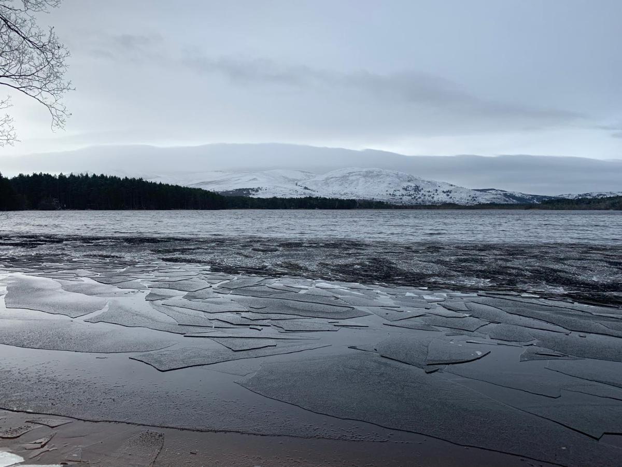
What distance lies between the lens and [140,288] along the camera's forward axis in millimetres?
10656

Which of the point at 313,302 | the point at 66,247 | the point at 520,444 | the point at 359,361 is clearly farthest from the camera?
the point at 66,247

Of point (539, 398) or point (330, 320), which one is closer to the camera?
point (539, 398)

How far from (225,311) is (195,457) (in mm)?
5169

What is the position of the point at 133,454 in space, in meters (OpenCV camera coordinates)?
(-1.45, 1.80, 3.41)

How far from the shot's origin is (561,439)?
12.5ft

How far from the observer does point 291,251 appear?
66.3 feet

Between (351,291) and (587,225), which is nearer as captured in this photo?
(351,291)

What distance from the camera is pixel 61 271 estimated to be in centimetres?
1338

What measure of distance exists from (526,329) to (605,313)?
2.45m

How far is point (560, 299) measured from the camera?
9789mm

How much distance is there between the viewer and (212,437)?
3701 mm

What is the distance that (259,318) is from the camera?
793 centimetres

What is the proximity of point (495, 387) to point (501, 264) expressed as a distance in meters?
12.2

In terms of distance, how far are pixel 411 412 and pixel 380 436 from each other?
62 centimetres

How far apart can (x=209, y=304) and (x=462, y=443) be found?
6.39 metres

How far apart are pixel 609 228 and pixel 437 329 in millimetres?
50432

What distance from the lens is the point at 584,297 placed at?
10094 millimetres

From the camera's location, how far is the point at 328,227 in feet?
156

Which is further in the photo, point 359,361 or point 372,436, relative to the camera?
point 359,361

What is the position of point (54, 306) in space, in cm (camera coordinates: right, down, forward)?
(-523, 149, 851)

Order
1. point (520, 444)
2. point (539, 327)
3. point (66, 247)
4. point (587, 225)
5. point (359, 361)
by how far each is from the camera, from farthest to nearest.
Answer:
point (587, 225), point (66, 247), point (539, 327), point (359, 361), point (520, 444)

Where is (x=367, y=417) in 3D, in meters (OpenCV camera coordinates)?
(0.57, 1.84, 4.18)
